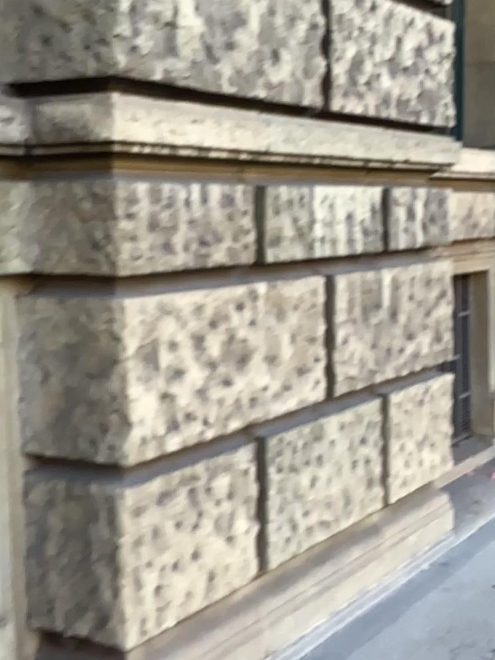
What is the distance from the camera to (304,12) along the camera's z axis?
353 centimetres

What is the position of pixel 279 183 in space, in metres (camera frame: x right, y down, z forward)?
(0.10, -0.48, 3.49)

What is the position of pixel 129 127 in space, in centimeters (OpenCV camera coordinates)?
(-31, -54, 287)

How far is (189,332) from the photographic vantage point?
309cm

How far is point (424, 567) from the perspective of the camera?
4332mm

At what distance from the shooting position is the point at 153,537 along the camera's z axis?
9.98 feet

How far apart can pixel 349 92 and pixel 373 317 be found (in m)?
0.86

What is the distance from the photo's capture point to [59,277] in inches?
115

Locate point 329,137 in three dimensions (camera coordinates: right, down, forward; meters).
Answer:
(0.28, -0.67, 3.69)

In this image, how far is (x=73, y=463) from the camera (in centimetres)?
299

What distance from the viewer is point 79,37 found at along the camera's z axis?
285 centimetres

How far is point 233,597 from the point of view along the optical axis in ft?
11.2

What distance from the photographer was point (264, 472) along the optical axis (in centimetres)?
348
